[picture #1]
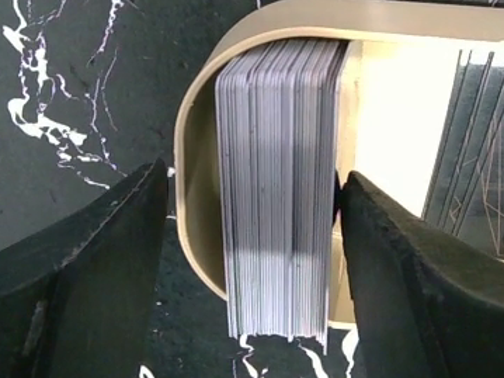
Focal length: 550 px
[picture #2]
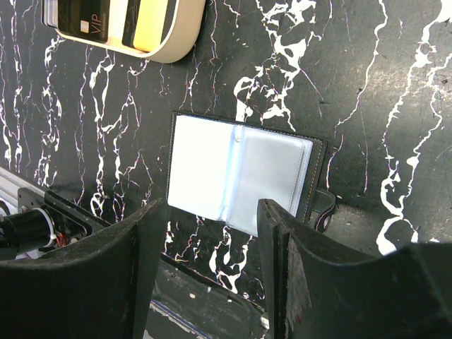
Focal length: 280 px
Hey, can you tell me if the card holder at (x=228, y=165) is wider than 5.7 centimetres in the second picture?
Yes.
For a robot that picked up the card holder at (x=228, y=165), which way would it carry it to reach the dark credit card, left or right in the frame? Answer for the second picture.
Left.
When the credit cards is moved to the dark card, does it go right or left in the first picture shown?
Right.
